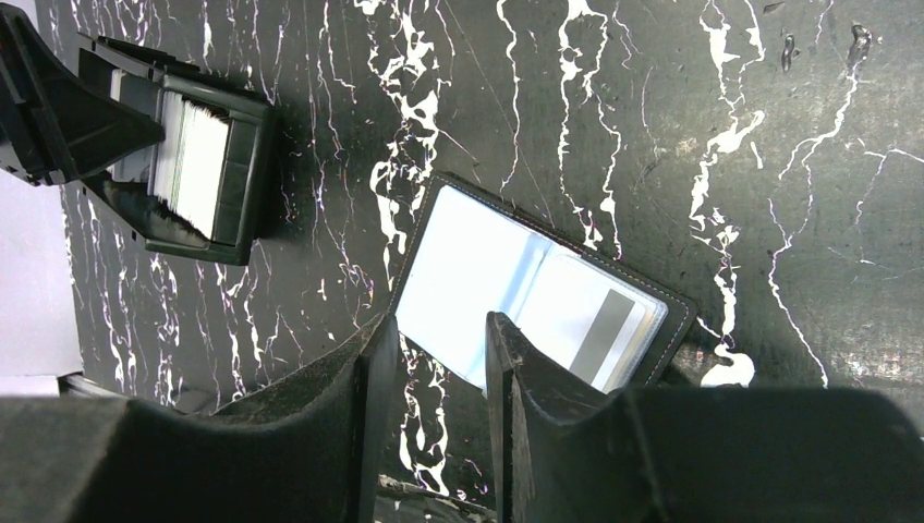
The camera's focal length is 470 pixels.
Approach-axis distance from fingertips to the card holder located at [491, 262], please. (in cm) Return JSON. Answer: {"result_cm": 8.2}
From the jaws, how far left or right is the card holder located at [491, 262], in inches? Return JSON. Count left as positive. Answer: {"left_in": -1.0}
